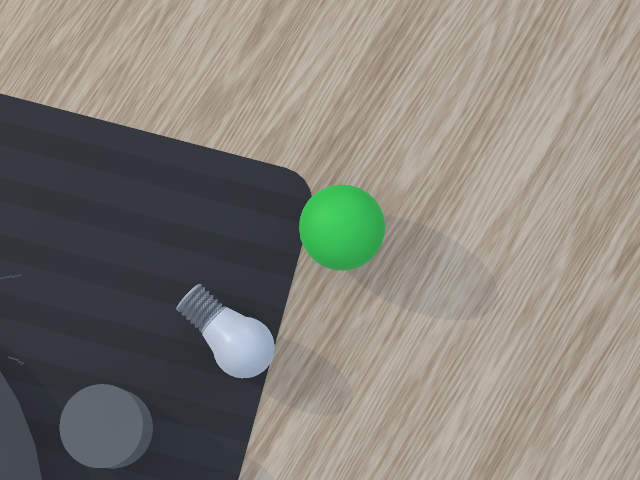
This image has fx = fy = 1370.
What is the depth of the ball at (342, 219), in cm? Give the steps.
Actual size ≈ 3.9 cm
Edges: (342, 185), (342, 270)
Size in the image = 270 − 185 = 85 px
Distance = focal length × actual size / size in the image = 1370 × 3.9 / 85 = 62.9 cm
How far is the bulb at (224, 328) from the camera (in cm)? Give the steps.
Actual size ≈ 5.0 cm
Edges: (188, 292), (264, 368)
Size in the image = √((264 − 188)² + (368 − 292)²) = 107 px
Distance = focal length × actual size / size in the image = 1370 × 5.0 / 107 = 64.0 cm
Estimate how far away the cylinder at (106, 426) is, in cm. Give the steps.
Actual size ≈ 4.3 cm
Edges: (60, 426), (152, 426)
Size in the image = 152 − 60 = 92 px
Distance = focal length × actual size / size in the image = 1370 × 4.3 / 92 = 64.0 cm
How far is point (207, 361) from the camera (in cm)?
64.2
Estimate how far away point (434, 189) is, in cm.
65.6
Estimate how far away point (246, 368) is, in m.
0.62
